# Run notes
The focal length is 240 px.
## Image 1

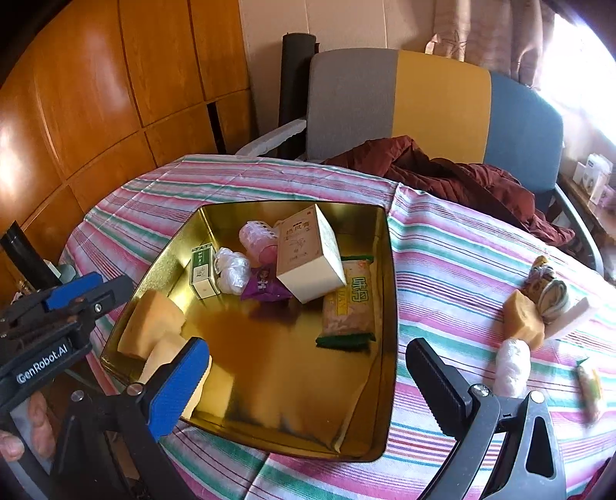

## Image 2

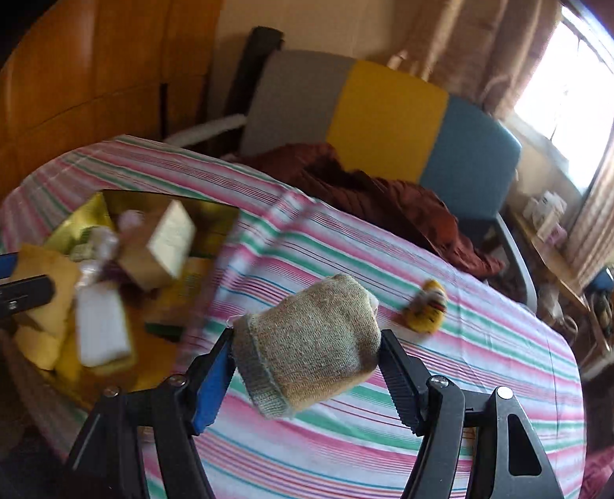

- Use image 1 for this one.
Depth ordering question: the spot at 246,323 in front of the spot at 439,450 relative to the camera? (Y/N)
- N
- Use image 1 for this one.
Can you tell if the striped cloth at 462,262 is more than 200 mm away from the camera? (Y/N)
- Y
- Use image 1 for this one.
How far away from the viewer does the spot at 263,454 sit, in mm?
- Estimated at 155 mm.
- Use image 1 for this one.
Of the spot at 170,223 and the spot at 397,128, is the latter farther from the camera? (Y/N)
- Y
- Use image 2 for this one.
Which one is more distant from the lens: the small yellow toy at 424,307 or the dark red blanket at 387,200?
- Looks like the dark red blanket.
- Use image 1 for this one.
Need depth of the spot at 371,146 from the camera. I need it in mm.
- 531 mm, roughly.
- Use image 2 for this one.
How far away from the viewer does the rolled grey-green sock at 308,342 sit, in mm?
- Roughly 95 mm from the viewpoint.
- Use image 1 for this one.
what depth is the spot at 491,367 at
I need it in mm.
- Somewhere near 181 mm.
